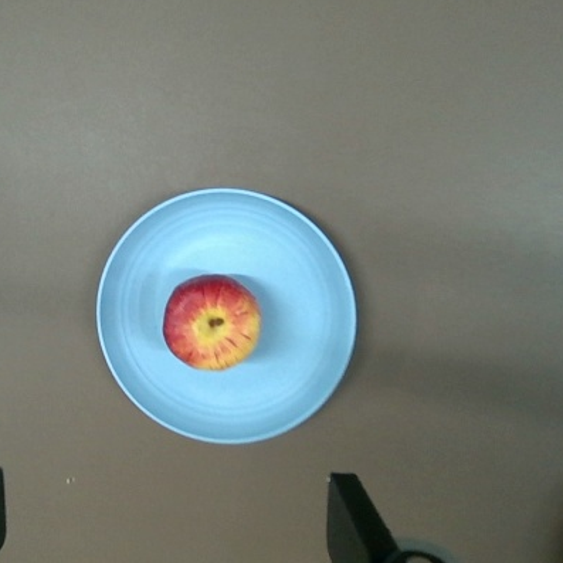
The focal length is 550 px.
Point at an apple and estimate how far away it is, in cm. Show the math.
Position in the image: (212, 322)
Endpoints: (163, 321), (260, 321)
Apparent size = 260 - 163 = 97 px
True size ≈ 6.7 cm
Distance from the camera = focal length × true size / apparent size = 550 × 6.7 / 97 = 38.0 cm
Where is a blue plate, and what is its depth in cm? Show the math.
Position in the image: (243, 234)
Endpoints: (97, 316), (355, 316)
Apparent size = 355 - 97 = 258 px
True size ≈ 19.9 cm
Distance from the camera = focal length × true size / apparent size = 550 × 19.9 / 258 = 42.4 cm
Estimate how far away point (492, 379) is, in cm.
42.0
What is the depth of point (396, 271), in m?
0.417
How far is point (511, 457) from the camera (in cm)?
42.8
